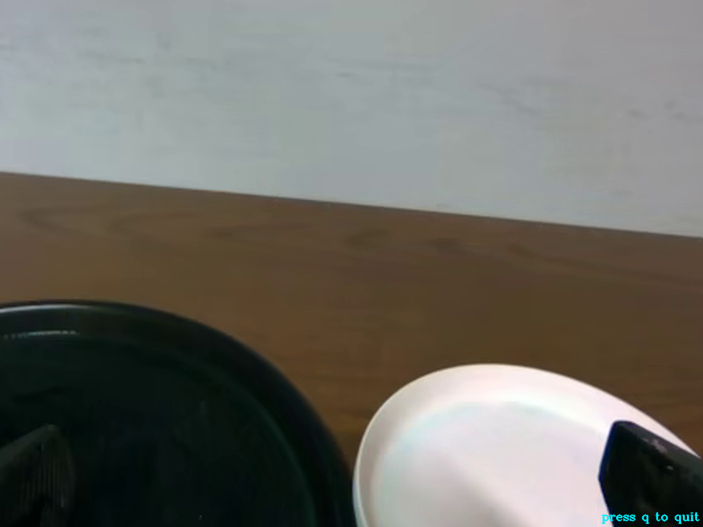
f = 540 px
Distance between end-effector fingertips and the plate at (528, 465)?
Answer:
around 25.0 centimetres
